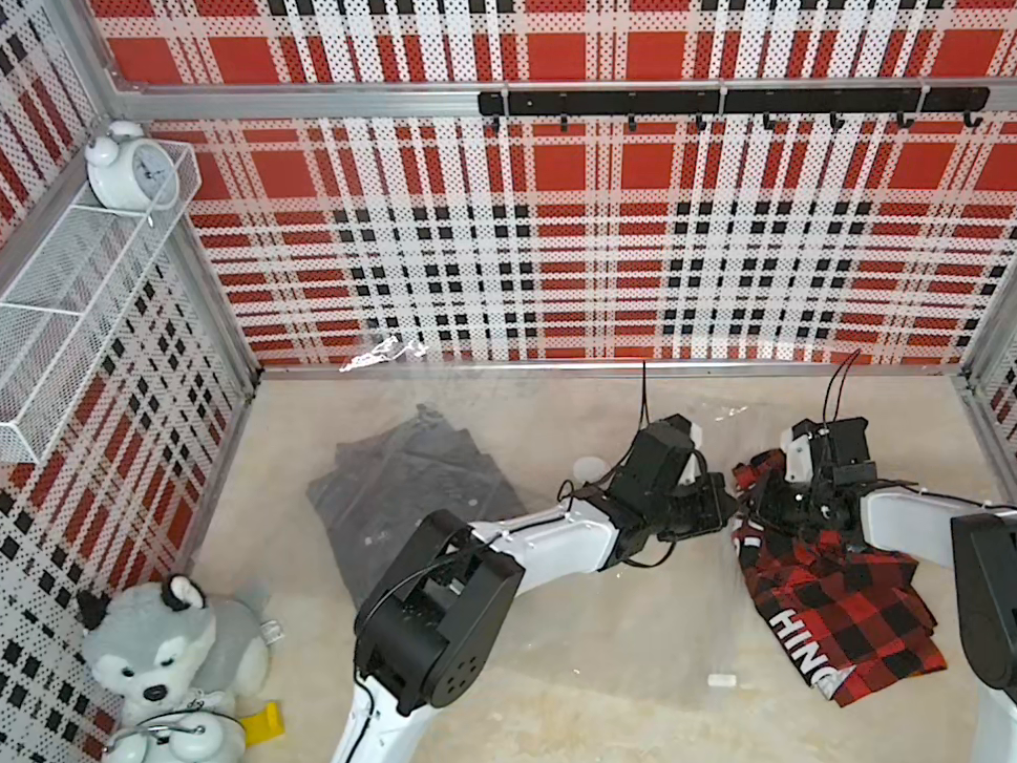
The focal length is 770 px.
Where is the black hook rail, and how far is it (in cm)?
(834, 103), 89.3 cm
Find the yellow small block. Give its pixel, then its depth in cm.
(267, 725), 85.0 cm
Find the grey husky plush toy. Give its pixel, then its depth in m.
(166, 645), 0.739 m
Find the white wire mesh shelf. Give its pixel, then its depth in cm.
(6, 396), 69.4 cm
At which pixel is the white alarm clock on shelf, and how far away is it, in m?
(126, 170), 0.810 m
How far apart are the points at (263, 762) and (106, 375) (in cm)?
49.4
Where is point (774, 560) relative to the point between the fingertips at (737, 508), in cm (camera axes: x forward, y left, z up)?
0.2, -4.7, -6.7
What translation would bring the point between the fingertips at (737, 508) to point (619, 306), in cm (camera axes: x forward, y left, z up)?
23.7, 13.9, 29.9
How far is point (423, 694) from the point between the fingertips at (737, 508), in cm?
52.7
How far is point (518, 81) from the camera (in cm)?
91.4
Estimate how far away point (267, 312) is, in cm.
119.1
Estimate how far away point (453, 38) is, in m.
0.879
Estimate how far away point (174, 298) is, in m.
1.080
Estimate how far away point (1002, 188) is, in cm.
104.0
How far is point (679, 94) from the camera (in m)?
0.900
